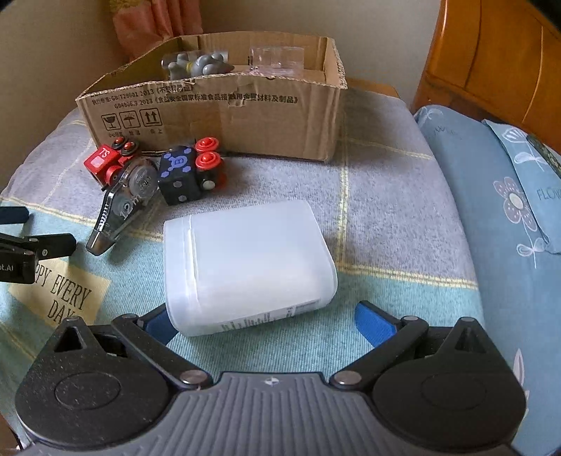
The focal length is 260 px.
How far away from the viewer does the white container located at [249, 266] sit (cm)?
11.3
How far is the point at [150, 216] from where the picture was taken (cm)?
19.0
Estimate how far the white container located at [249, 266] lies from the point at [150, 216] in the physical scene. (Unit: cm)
11.8
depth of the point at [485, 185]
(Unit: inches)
15.2
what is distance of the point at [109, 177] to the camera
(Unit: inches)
7.3
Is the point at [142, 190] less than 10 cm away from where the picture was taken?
No.
